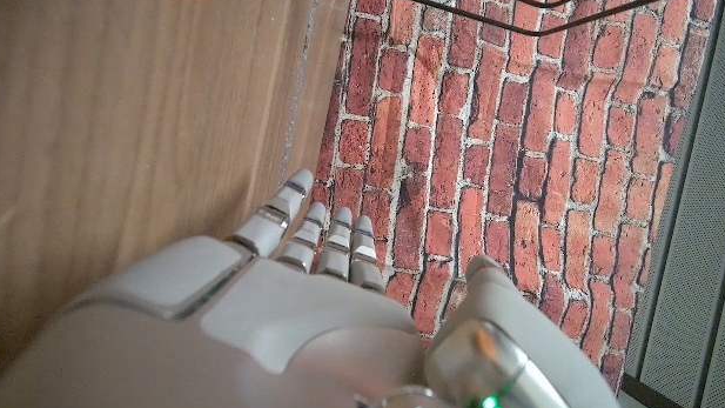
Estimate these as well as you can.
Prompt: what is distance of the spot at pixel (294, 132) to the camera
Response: 30.3 cm

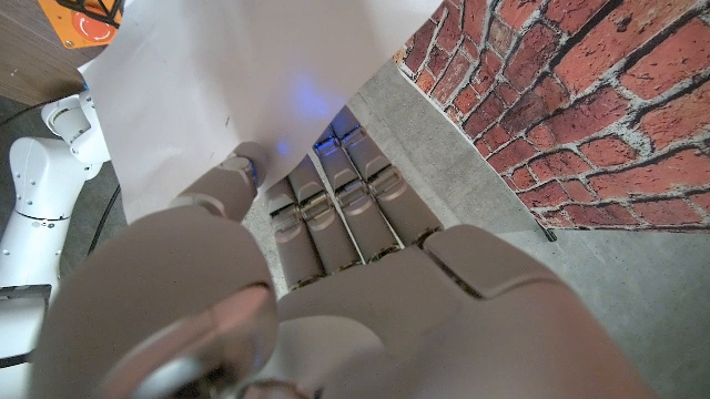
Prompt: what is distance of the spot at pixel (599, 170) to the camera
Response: 47.0 cm

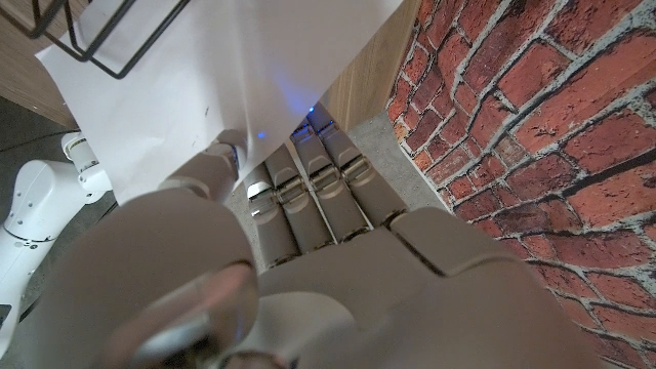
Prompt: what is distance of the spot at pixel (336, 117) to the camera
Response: 76.1 cm

